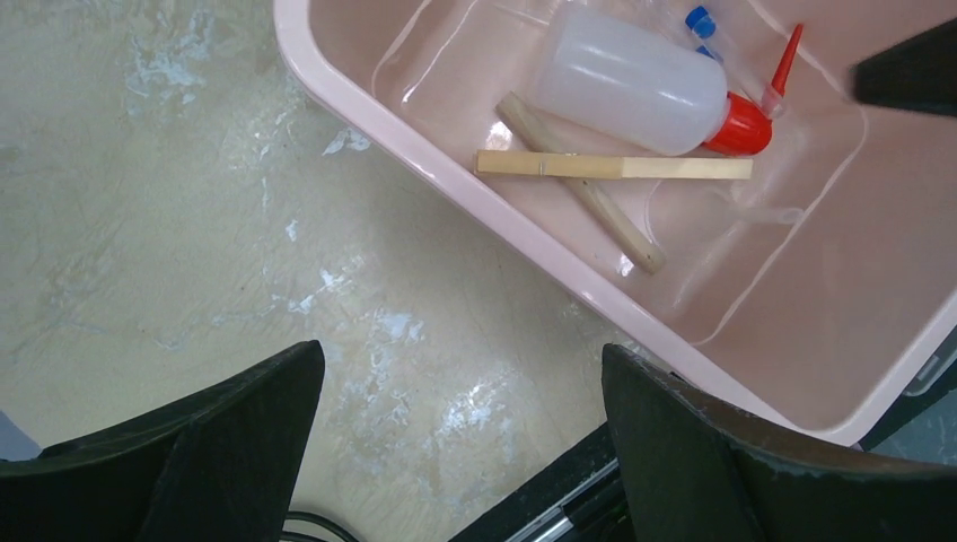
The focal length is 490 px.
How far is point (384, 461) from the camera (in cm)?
33.8
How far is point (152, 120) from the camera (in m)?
0.292
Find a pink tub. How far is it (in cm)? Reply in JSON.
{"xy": [796, 315], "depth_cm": 26.5}
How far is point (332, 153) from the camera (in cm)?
30.6
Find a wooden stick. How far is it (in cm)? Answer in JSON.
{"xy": [503, 163], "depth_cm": 28.6}
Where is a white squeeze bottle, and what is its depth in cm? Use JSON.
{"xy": [626, 84], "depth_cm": 26.5}
